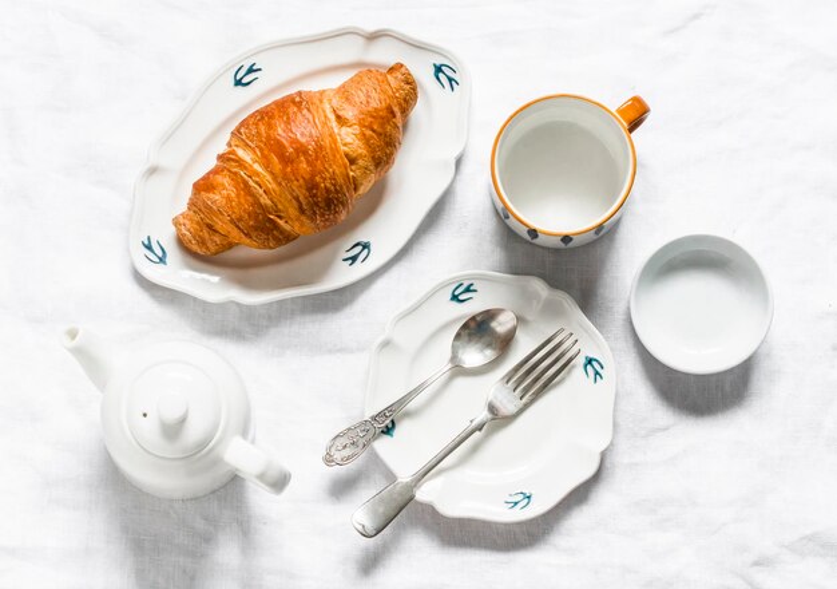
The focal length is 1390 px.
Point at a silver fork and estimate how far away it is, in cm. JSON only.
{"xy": [496, 408], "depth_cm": 82.2}
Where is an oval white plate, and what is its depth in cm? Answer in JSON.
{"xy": [365, 218], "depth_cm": 83.9}
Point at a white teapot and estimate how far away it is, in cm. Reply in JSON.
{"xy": [175, 418], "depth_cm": 71.4}
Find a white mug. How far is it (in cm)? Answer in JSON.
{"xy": [564, 167], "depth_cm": 82.1}
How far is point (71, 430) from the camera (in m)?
0.836
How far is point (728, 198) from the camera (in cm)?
84.9
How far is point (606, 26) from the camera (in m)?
0.854
